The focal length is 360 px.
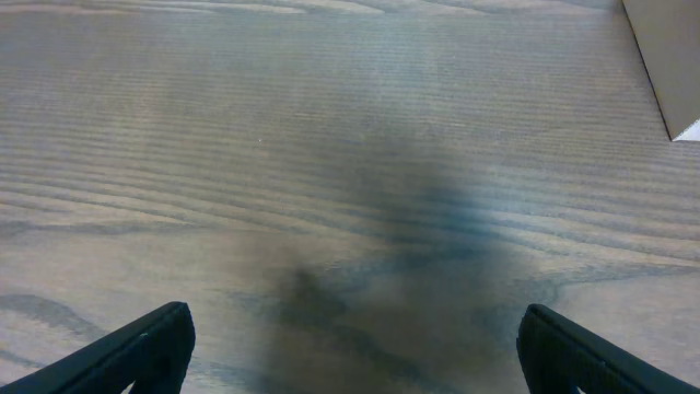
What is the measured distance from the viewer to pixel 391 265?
0.18 meters

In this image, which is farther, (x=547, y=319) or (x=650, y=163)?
(x=650, y=163)

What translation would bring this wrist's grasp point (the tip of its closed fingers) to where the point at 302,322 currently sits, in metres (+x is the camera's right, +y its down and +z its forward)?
(-0.024, 0.027, 0.078)

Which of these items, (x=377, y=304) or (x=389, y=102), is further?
(x=389, y=102)

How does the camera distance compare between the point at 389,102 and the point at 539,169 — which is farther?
the point at 389,102

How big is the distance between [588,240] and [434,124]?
104 mm

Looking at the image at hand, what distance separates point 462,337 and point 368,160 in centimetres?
10.7

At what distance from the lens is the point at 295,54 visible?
257 millimetres

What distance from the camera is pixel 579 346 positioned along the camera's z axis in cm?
7.1

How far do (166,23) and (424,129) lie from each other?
0.23m

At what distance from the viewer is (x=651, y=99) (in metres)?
0.21

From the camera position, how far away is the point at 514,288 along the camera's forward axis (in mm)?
171

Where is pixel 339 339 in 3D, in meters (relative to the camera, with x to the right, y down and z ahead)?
(-0.006, 0.067, 0.168)

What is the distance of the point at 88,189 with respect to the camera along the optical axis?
0.22m

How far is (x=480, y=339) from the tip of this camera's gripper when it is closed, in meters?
0.10

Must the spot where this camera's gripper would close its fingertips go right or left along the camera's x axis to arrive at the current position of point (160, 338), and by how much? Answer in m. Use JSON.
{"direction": "left", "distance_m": 0.044}

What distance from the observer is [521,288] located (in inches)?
6.74

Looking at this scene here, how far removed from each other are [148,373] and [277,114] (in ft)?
0.59

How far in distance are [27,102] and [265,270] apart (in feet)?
0.77

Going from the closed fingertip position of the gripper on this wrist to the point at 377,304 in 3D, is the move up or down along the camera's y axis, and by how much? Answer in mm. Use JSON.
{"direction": "down", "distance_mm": 19}

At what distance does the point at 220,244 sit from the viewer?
196 millimetres

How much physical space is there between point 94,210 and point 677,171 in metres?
0.33

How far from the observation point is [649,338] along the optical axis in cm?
15.6

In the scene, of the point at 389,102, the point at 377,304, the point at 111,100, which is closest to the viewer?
the point at 377,304

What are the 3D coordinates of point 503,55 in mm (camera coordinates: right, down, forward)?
(102, -96, 238)

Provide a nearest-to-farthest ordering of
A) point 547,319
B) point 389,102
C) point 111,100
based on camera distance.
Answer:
point 547,319
point 389,102
point 111,100

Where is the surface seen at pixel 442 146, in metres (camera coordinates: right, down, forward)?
(0.053, -0.031, 0.211)
